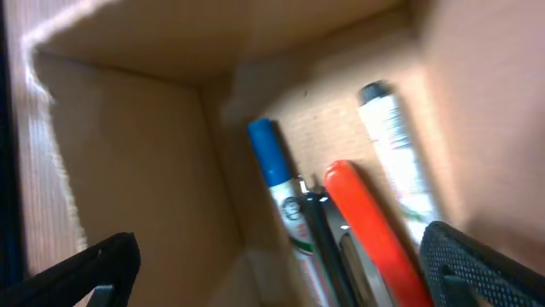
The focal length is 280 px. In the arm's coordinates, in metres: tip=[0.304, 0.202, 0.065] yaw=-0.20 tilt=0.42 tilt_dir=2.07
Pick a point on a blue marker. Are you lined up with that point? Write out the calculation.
Blue marker: at (272, 166)
Spot straight below the gripper: (302, 200)
Error right in the image ~ -0.017 m
Error up in the image ~ 0.019 m
Image right, in the arm's axes = (cos(yaw), sin(yaw)) = (cos(-0.20), sin(-0.20)) = (0.980, -0.199)
Image up, in the arm's axes = (-sin(yaw), cos(yaw)) = (0.199, 0.980)
Move = error right * image right + error up * image up = -0.017 * (0.980, -0.199) + 0.019 * (0.199, 0.980) = (-0.013, 0.022) m
New position = tip + move = (0.304, 0.202) + (-0.013, 0.022) = (0.291, 0.224) m
Length of the move = sqrt((-0.013)**2 + 0.022**2) = 0.026 m
Lined up (within 0.02 m)? 0.026 >= 0.02, so no
